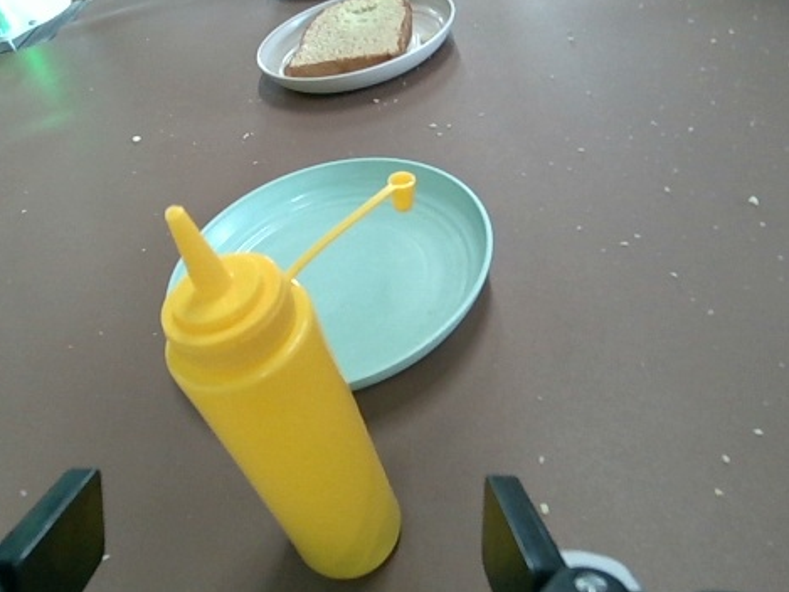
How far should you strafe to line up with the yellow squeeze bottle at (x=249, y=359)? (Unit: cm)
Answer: It comes to 1.5cm to the left.
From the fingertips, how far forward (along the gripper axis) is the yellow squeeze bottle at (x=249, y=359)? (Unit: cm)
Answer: Close to 2.1cm.
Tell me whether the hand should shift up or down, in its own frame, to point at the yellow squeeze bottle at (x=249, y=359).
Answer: Shift up.
